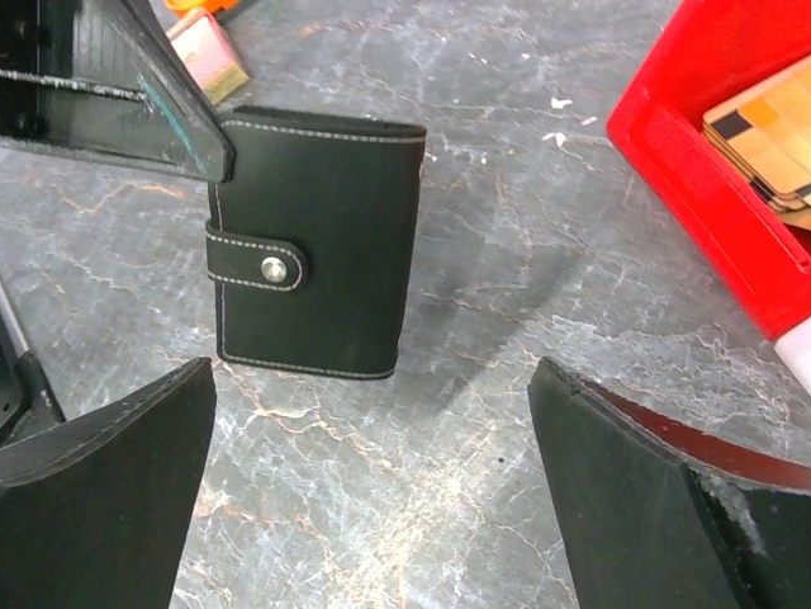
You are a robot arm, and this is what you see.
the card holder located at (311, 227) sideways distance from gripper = Left by 2 centimetres.
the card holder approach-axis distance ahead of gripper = 6 centimetres.
